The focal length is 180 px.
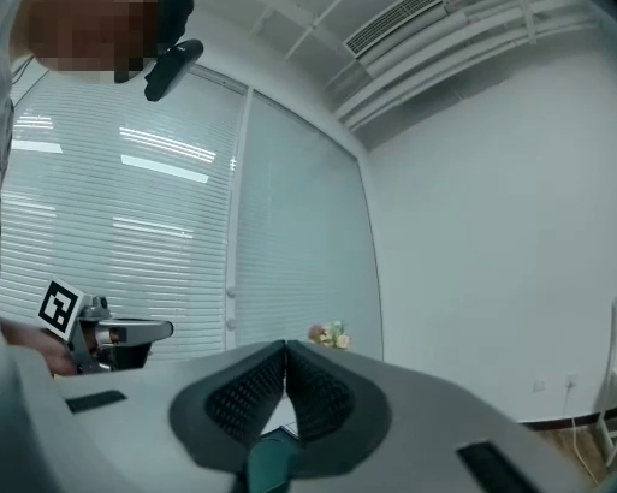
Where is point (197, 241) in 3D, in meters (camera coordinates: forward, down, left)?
(0.544, -0.020, 0.370)

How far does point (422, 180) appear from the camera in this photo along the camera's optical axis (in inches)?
55.07

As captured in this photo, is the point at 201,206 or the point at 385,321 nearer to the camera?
the point at 201,206

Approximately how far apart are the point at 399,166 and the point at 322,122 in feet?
2.663

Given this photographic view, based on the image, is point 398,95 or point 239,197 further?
point 398,95

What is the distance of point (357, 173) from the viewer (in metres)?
1.561

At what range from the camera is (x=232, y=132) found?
0.741 metres

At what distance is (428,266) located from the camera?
124.9 centimetres

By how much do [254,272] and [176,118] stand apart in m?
0.739

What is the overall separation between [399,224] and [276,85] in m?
1.464

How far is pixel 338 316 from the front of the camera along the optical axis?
3.115ft

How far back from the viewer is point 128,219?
1.303ft

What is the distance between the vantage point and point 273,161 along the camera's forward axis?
0.890m

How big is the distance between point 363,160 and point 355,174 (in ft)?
1.112

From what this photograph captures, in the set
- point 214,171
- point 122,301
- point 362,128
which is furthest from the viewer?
point 362,128

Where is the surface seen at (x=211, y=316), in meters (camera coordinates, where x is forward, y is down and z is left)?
(0.517, 0.230, 0.314)

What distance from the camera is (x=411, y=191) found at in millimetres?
1457

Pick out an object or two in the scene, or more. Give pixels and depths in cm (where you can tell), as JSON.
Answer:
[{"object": "container", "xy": [268, 464]}, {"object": "small flower pot", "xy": [326, 334], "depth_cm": 55.0}]
